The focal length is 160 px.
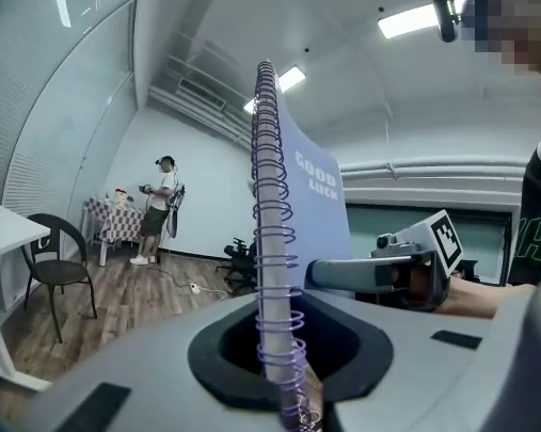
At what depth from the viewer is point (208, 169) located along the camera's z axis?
3251mm

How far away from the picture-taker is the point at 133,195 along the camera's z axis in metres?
2.341

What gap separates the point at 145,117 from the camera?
2.273 metres

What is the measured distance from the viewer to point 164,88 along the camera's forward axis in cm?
221.2

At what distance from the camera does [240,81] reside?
91.15 inches

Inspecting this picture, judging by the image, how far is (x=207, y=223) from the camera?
11.017 ft

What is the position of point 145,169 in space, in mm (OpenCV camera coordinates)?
(-2241, -803, 2434)

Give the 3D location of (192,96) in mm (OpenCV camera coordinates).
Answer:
(-1410, -2071, 2278)

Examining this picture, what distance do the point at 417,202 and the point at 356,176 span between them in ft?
2.748

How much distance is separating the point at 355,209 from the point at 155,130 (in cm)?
381.5

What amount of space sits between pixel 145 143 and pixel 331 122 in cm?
346.2

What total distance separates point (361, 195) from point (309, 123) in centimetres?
186.9

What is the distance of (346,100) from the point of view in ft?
6.681

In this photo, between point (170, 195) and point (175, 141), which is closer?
point (170, 195)

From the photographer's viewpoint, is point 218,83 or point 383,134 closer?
point 383,134

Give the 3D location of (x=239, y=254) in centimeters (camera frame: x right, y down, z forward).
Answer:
(-53.2, 66.0, 272.1)

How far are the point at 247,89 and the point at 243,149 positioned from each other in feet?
4.803

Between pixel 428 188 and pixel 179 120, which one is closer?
pixel 428 188

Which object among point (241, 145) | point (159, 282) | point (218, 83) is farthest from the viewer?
point (241, 145)

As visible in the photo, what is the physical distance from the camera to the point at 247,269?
8.246 feet

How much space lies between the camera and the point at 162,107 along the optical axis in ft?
8.027

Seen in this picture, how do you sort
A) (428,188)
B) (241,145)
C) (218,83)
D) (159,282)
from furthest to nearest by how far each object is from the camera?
(241,145) > (218,83) > (159,282) > (428,188)

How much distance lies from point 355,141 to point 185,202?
331.7 cm
